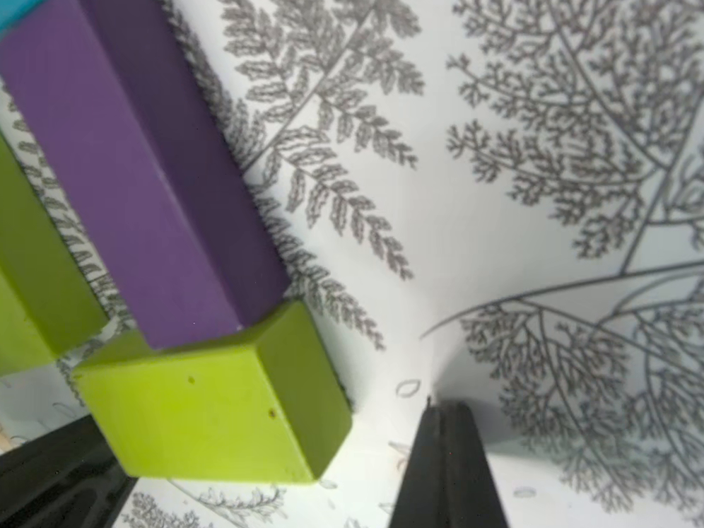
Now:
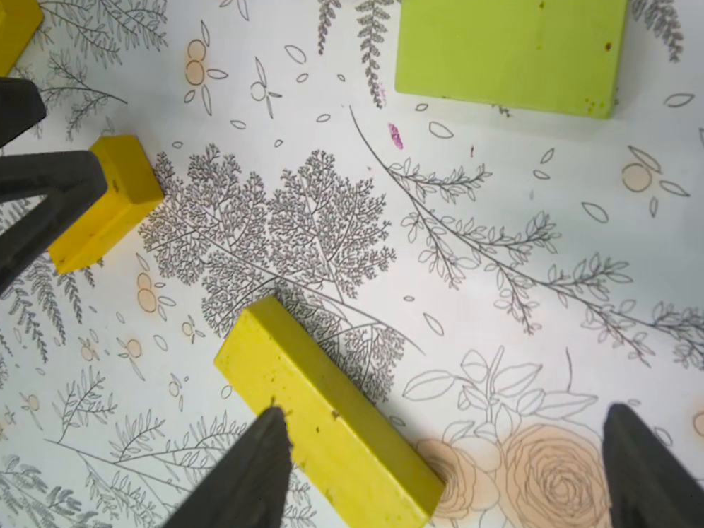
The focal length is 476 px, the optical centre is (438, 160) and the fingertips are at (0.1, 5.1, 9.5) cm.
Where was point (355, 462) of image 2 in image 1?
out of view
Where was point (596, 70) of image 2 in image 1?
[276, 438]
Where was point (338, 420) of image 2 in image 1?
out of view
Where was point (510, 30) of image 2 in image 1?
[182, 408]
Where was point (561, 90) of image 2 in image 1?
[260, 462]
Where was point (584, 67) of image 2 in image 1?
[265, 437]
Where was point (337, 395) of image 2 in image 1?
out of view
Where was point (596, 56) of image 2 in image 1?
[268, 425]
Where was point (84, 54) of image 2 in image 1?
out of view
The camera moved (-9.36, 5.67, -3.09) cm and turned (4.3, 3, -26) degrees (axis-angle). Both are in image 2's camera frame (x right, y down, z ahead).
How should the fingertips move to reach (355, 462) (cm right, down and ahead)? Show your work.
Same point in image 1: out of view, so can't triangulate
Estimated depth ≈ 15.5 cm
Right of the camera ≈ -2.7 cm
Down from the camera ≈ 9.2 cm
From the fingertips = (right, down, depth) - fingertips = (-2.7, 9.2, 15.5) - (0.1, 5.1, 9.5) = (-2.8, 4.1, 6.0) cm
If I closed now, would that point be between the fingertips? no
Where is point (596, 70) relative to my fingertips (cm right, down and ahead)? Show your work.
Same point in image 1: (276, 438)
Lens distortion: small
Without the rotation = (276, 438) rotated by (-4.3, -3, 26) degrees = (119, 381)
Shift in x = 119 - 596 = -477 px
Pixels from centre = 119 - 438 = -319 px
Depth = (focal length × move right - pixels from centre × move ahead) / shift = (476 × (-9.36) - (-319) × (-3.09)) / (-477) = (-4455.36 - 985.71) / (-477) = -5441.07 / (-477) = 11.4 cm
Right of the camera ≈ 3.8 cm
Down from the camera ≈ -2.0 cm
From the fingertips = (right, down, depth) - fingertips = (3.8, -2.0, 11.4) - (0.1, 5.1, 9.5) = (3.7, -7.1, 1.9) cm
If I closed now, would that point be between the fingertips? no
